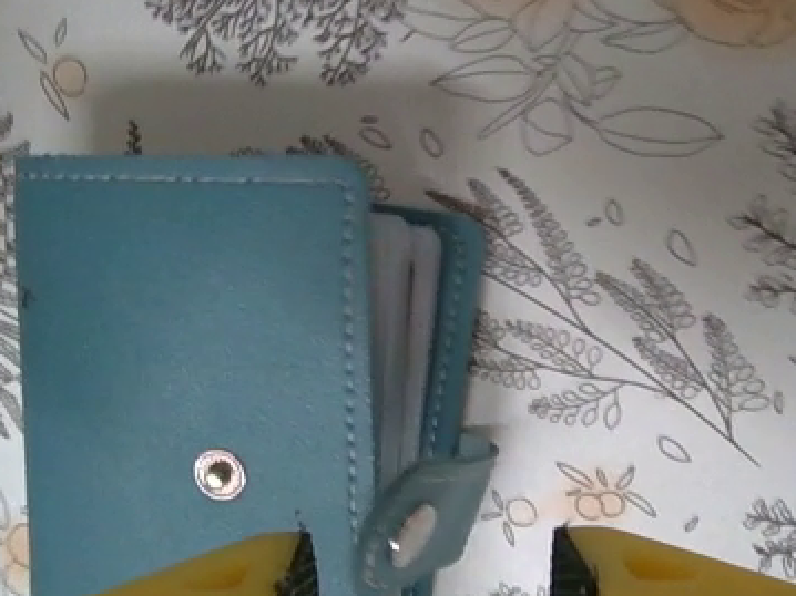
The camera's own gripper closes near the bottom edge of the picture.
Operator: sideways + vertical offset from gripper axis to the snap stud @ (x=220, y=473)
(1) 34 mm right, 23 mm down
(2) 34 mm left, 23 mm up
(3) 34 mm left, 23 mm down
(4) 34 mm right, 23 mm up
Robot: 3
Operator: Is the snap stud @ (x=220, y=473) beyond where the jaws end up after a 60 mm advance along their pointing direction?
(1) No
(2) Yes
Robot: 1
